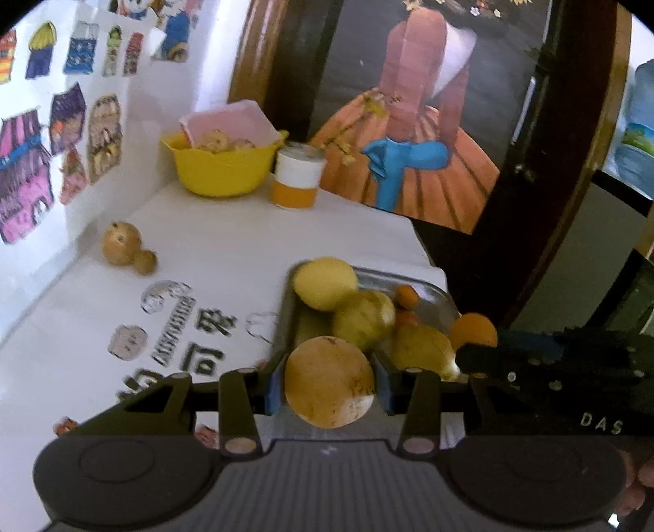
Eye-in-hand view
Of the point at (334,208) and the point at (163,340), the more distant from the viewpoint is the point at (334,208).
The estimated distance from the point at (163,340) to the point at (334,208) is 40.6 centimetres.
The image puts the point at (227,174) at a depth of 43.0 centimetres.
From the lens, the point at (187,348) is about 23.5 centimetres away.
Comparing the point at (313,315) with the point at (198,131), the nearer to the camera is the point at (313,315).
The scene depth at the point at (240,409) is 7.5 centimetres.
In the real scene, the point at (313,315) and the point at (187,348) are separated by 13.1 centimetres, point to point.
